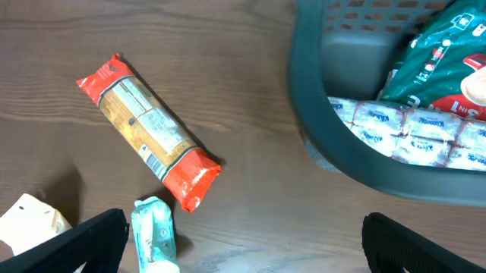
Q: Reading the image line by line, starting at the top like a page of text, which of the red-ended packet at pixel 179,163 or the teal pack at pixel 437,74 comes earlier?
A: the teal pack
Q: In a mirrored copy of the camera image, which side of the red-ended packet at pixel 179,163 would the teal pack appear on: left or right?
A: left
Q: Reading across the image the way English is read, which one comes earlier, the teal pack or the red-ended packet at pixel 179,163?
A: the red-ended packet
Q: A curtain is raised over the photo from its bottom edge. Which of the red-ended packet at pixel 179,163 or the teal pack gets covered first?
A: the red-ended packet
